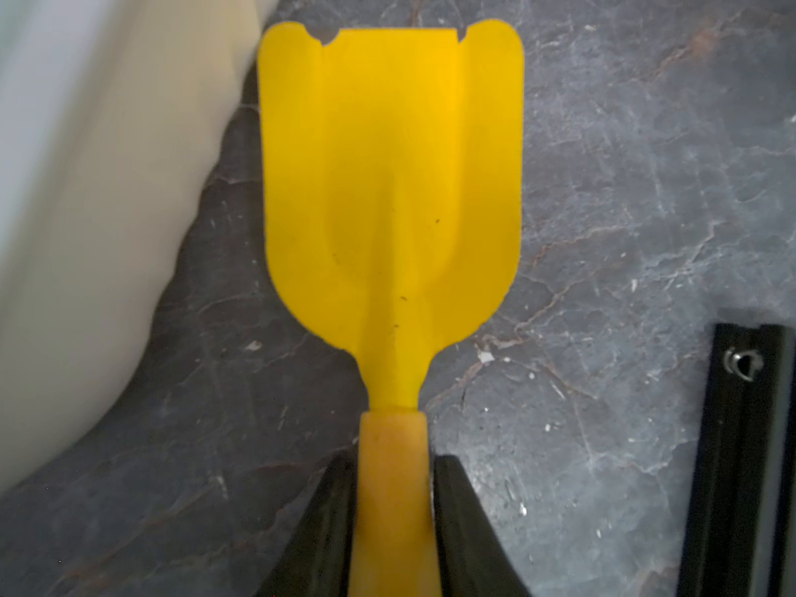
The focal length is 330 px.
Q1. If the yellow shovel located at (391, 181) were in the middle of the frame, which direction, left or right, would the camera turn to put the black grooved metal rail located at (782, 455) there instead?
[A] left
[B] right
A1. B

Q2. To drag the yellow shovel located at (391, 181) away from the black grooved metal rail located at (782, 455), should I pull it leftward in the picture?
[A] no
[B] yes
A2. B

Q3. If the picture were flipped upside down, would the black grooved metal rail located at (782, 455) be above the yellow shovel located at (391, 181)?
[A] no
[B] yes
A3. B

